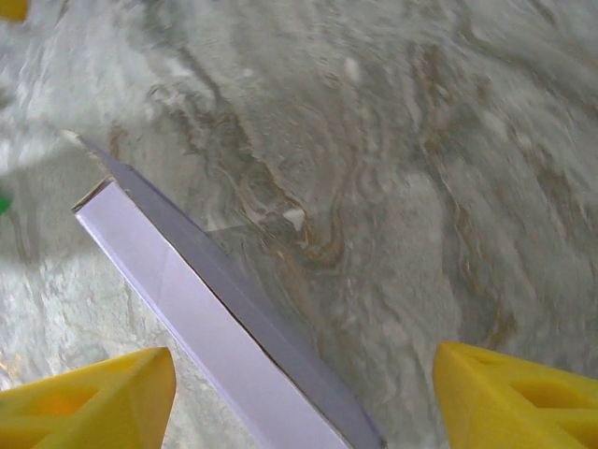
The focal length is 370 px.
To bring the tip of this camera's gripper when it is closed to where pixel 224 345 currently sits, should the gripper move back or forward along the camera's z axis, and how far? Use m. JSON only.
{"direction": "forward", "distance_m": 0.080}

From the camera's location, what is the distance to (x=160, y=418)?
8.7 centimetres

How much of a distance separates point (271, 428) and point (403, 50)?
15.30 inches

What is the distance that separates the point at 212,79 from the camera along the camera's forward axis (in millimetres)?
402

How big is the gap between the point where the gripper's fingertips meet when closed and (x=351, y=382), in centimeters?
22.6

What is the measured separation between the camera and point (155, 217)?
20.5 cm

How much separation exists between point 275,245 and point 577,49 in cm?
37.9

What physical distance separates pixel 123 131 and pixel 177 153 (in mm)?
69

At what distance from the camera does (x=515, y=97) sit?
36.8 centimetres

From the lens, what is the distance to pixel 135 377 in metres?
0.075

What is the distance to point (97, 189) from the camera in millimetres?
206

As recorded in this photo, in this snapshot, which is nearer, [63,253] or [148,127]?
[63,253]

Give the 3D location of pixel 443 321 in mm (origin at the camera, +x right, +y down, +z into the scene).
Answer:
(120, 81, 305)

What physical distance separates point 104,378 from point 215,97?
365 millimetres

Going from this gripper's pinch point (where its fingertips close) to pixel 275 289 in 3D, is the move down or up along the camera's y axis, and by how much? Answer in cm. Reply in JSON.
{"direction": "down", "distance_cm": 2.2}

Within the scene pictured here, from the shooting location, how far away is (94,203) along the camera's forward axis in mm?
203

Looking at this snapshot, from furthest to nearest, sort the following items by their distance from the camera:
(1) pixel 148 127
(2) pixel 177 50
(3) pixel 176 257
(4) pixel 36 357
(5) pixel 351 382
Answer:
1. (2) pixel 177 50
2. (1) pixel 148 127
3. (4) pixel 36 357
4. (5) pixel 351 382
5. (3) pixel 176 257

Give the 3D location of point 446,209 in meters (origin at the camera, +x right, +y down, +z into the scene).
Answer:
(0.135, -0.015, 0.336)

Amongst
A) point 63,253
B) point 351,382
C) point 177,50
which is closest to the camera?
point 351,382

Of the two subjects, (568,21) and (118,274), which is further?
(568,21)

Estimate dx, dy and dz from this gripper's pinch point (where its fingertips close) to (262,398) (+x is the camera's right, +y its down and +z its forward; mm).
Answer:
(-18, 43, 71)

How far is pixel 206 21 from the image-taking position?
43.0 centimetres

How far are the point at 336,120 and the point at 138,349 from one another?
286 millimetres

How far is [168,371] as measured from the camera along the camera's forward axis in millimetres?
90

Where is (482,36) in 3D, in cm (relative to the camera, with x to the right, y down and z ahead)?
(20.0, -20.7, 39.6)

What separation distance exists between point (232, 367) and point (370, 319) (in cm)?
16.8
